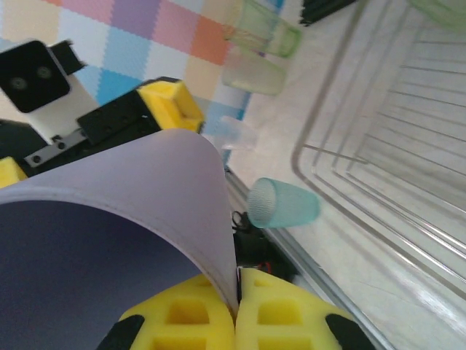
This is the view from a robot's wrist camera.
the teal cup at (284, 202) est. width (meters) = 0.070
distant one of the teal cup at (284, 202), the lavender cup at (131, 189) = teal cup
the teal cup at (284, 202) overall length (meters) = 0.117
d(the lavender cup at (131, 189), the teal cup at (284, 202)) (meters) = 0.357
